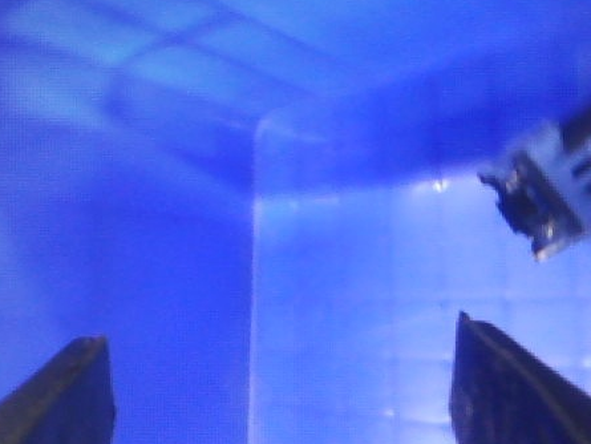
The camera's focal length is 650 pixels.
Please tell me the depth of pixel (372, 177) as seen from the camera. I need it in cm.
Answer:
Looks like 26.2 cm.
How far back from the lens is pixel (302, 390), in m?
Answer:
The depth is 0.272 m.
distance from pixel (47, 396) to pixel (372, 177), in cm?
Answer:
My estimate is 18.9 cm.
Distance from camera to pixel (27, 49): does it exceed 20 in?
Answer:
no
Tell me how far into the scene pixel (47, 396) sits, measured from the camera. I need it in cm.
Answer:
It's roughly 9.0 cm from the lens.
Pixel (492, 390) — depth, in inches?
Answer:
I'd estimate 3.9 in.
